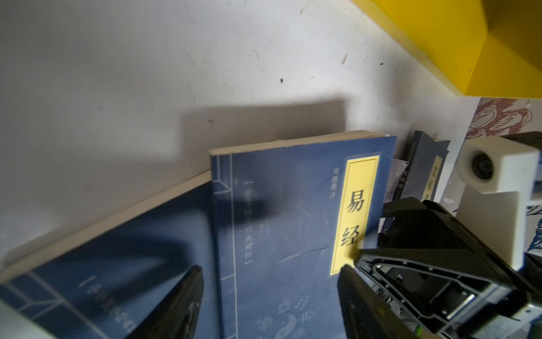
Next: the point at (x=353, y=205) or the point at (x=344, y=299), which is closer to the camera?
the point at (x=344, y=299)
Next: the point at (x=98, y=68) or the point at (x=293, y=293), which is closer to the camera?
the point at (x=98, y=68)
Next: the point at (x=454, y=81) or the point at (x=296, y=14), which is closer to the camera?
the point at (x=296, y=14)
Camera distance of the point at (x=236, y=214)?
3.8 in
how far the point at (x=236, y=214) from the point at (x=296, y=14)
4.1 in
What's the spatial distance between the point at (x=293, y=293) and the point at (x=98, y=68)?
6.2 in
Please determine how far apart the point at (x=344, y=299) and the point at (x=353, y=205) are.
2.6 in
